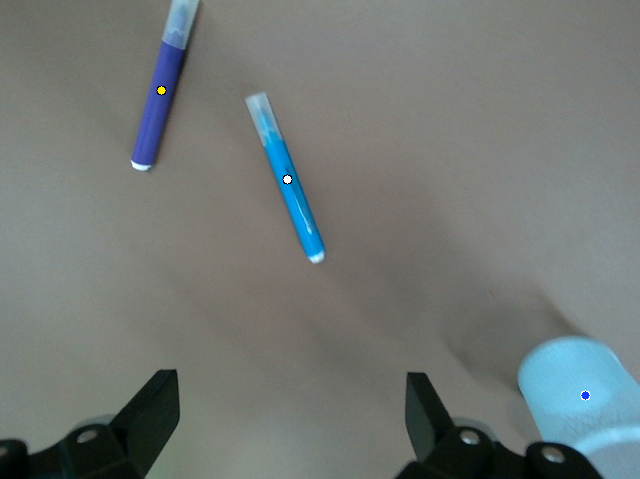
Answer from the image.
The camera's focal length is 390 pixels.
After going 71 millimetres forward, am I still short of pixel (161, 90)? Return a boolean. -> true
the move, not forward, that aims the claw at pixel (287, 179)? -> The sideways and vertical offset from the gripper's axis to pixel (287, 179) is 14 millimetres to the left and 90 millimetres up.
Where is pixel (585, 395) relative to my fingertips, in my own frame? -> In the tool frame, pixel (585, 395) is offset from the fingertips by 194 millimetres to the right, 58 millimetres down and 94 millimetres forward.
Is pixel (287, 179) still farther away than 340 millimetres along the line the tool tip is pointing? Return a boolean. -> false
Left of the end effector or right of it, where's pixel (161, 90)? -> The side of the gripper that pixel (161, 90) is on is the left.
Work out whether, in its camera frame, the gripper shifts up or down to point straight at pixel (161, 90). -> In my own camera frame, to point at pixel (161, 90) I have to go up.
